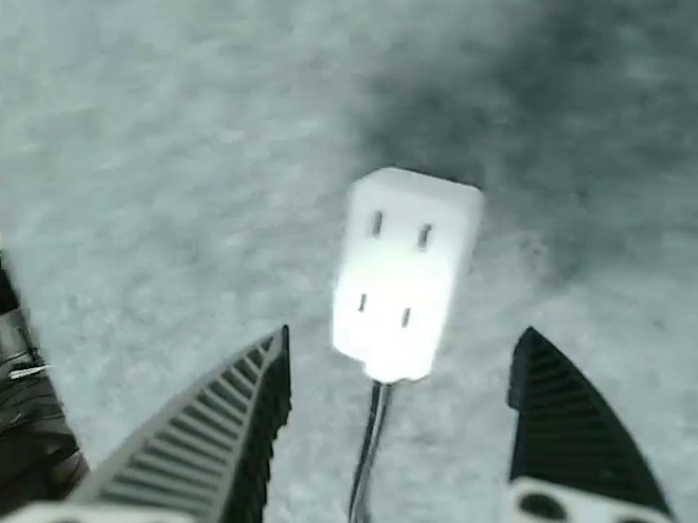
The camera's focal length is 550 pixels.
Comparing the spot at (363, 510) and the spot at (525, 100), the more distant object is the spot at (363, 510).
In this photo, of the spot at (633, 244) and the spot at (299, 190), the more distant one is the spot at (299, 190).
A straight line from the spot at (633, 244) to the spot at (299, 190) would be 0.084 m long.
